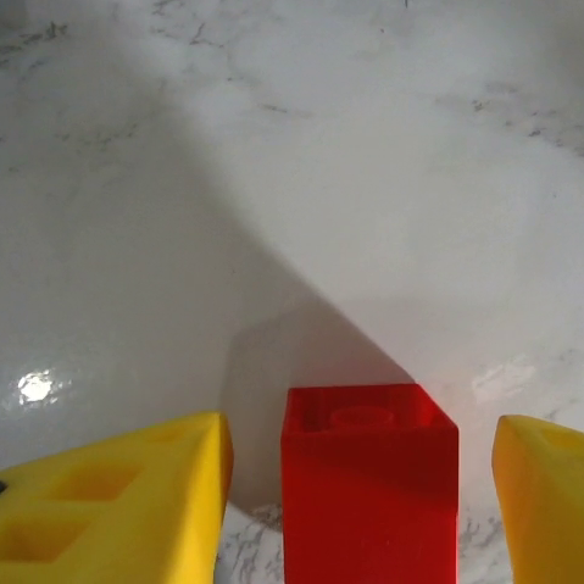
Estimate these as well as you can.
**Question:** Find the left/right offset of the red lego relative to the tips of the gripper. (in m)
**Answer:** right by 0.001 m

